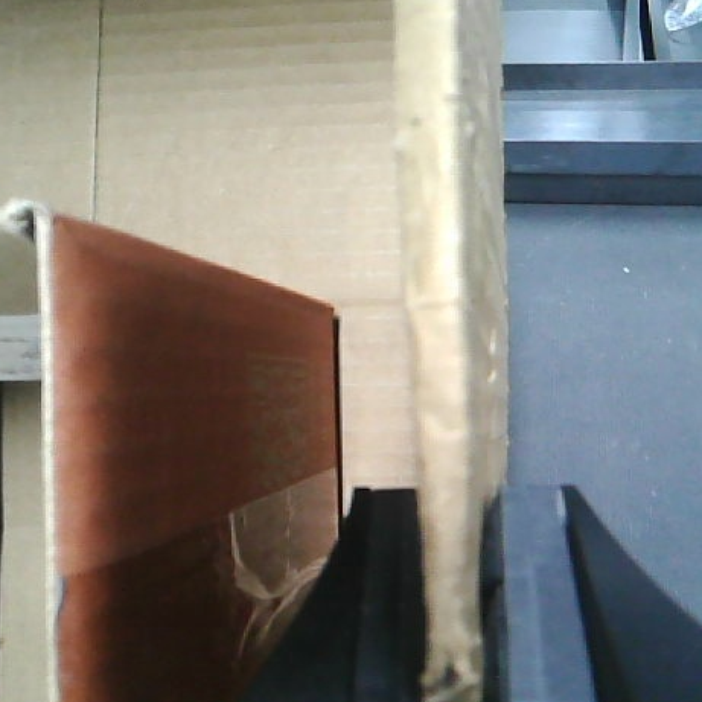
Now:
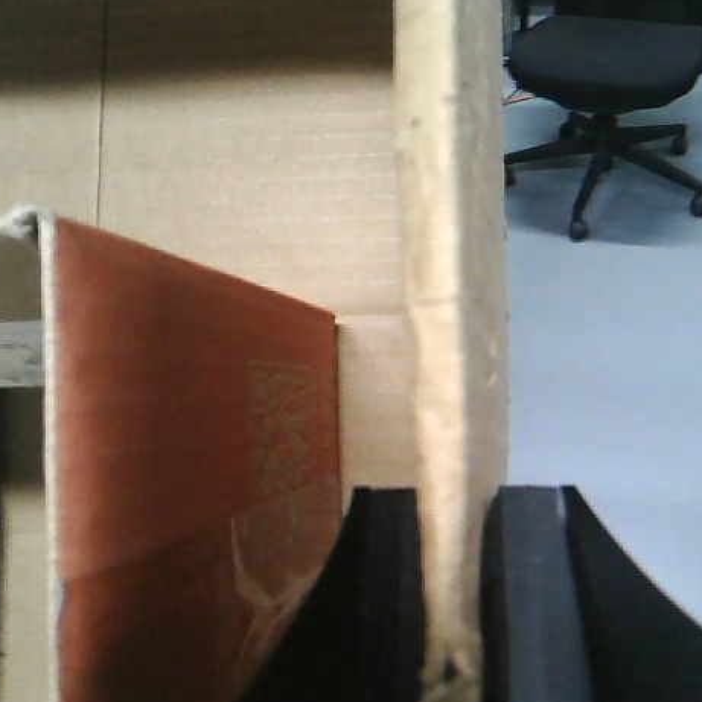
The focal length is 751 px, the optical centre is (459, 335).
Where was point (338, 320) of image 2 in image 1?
[337, 312]
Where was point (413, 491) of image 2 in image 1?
[413, 492]
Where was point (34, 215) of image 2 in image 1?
[30, 210]
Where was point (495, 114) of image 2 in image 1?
[495, 110]
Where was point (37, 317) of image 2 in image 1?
[34, 312]
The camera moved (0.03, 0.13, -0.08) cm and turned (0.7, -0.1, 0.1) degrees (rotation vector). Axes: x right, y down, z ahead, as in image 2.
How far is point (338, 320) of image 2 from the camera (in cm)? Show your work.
Match in image 1: (337, 312)
Lens distortion: small
With the camera's turn undone = (337, 312) rotated by (-0.7, 0.1, -0.1) degrees = (338, 321)
Shift in y = 321 - 320 = 1 px, too small to triangulate
Depth by eye ≈ 27.7 cm
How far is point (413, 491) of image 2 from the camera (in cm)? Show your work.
Match in image 1: (413, 492)
Lens distortion: small
With the camera's turn undone = (413, 492) rotated by (-0.7, 0.1, -0.1) degrees = (414, 502)
Shift in y = 502 - 491 = 11 px
Pixels from centre = 502 - 335 = 167 px
Depth = (focal length × move down - pixels from centre × move ahead) / shift = (751 × 0.13 - 167 × (-0.08)) / 11 = (97.63 - (-13.36)) / 11 = 110.99 / 11 = 10.1 cm
